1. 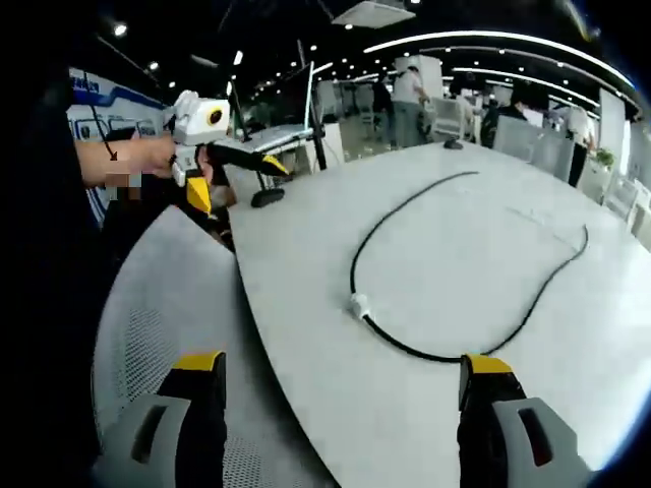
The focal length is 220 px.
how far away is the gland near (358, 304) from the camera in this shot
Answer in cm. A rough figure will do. roughly 24 centimetres
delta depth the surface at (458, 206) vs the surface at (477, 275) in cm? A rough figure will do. roughly 13 centimetres
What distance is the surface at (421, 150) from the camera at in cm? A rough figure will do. roughly 68 centimetres
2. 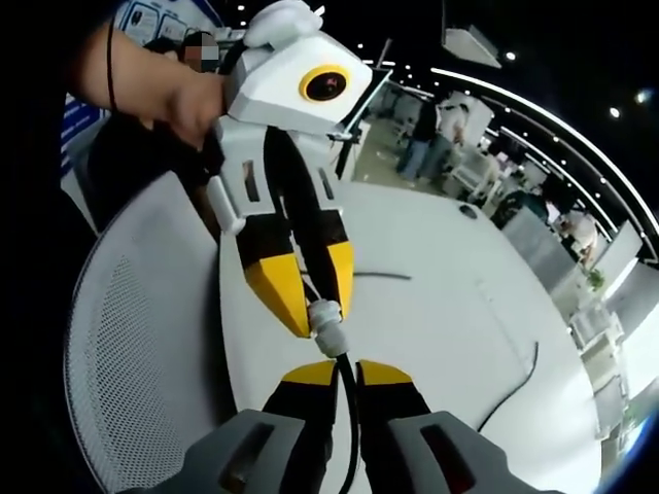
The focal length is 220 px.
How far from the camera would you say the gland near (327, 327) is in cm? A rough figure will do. roughly 11 centimetres
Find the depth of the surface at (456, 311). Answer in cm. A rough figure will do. roughly 41 centimetres
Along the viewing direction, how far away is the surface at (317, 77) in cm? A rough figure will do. roughly 9 centimetres
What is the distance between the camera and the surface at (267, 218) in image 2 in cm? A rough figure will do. roughly 11 centimetres
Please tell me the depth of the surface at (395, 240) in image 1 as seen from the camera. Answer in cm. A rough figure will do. roughly 33 centimetres
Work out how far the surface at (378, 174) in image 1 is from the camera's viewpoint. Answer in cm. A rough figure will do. roughly 55 centimetres
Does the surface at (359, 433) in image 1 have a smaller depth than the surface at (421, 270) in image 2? yes
